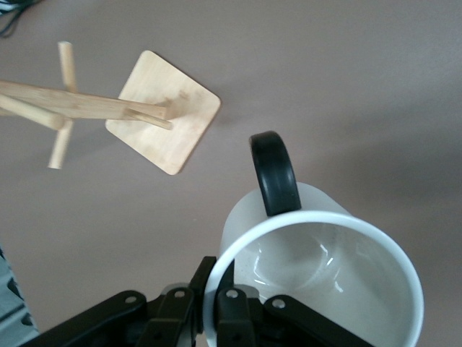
(1) Turn the image upside down: which of the cup or the black loop handle would now appear higher?
Solution: the cup
(2) In a camera coordinate system whose z axis points into the scene, would the black loop handle sit at a lower z than the cup?
Solution: yes
(3) To drag a selection box from the center of the black loop handle to the center of the cup in top-origin pixel coordinates, would the y displacement be positive or negative?
Solution: positive
